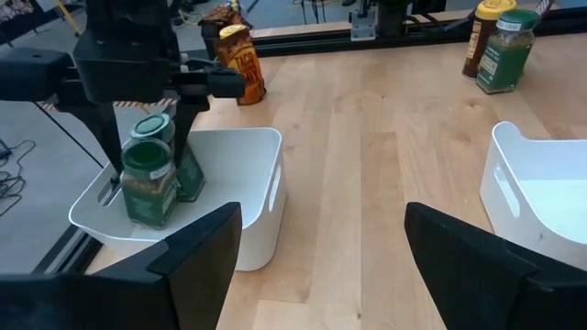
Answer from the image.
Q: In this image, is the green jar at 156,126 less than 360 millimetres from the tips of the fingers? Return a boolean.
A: True
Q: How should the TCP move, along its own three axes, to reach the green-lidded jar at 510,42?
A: Right by 275 millimetres, then up by 79 millimetres, then forward by 331 millimetres
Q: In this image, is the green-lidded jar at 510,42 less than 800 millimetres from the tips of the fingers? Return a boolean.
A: True
